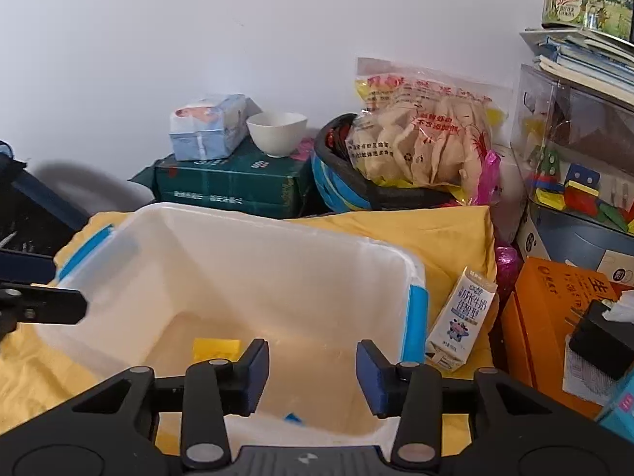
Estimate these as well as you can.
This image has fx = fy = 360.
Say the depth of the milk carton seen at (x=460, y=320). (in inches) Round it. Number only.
14
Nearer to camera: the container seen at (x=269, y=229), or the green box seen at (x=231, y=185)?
container
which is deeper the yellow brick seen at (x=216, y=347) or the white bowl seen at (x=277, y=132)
white bowl
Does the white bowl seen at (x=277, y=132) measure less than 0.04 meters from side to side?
nope
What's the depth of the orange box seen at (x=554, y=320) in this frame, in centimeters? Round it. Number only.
29
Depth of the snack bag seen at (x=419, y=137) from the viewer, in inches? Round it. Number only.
18
